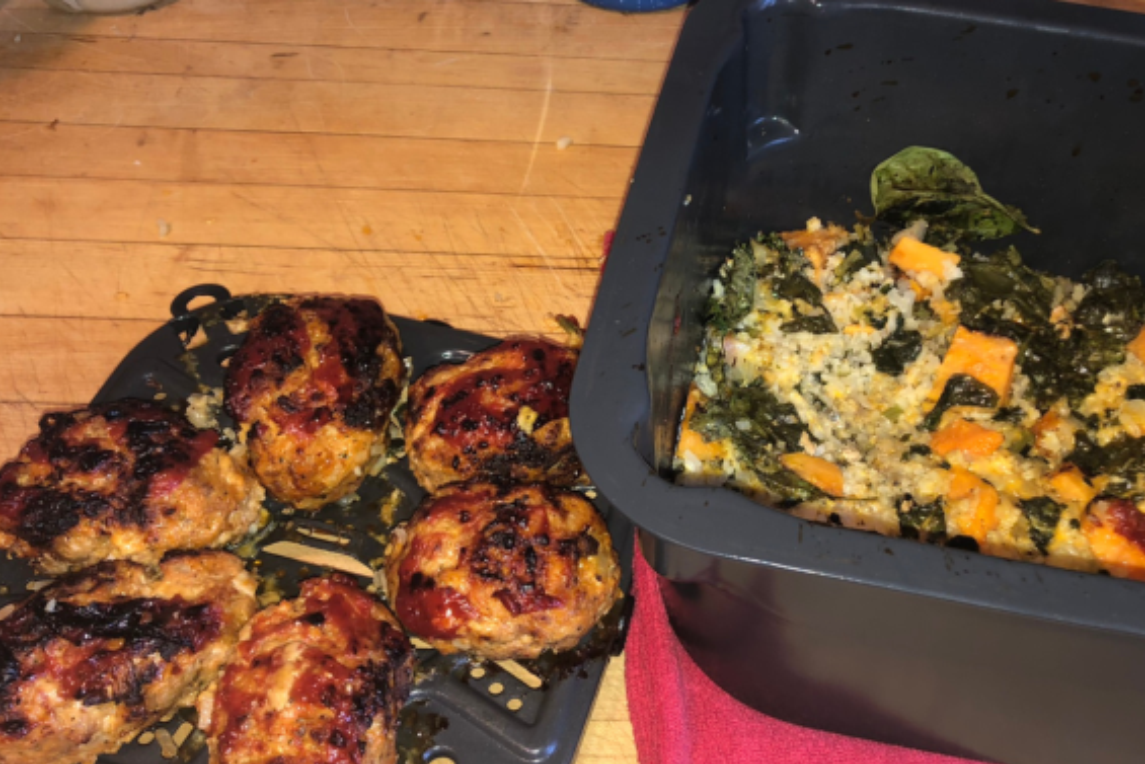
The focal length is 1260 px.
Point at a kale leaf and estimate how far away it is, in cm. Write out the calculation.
Location: (939, 197)
Opposite edges: (874, 171), (1028, 227)
Apparent span = sqrt((1028 - 874)**2 + (227 - 171)**2) = 164 px
True span ~ 5.8 cm
Depth = focal length * true span / apparent span = 1260 * 5.8 / 164 = 44.6 cm
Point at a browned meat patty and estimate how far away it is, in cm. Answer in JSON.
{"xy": [309, 726], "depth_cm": 35.1}
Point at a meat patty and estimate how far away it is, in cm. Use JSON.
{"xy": [100, 659], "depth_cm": 36.0}
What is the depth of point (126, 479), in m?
0.396
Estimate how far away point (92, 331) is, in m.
0.508
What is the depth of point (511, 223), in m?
0.544
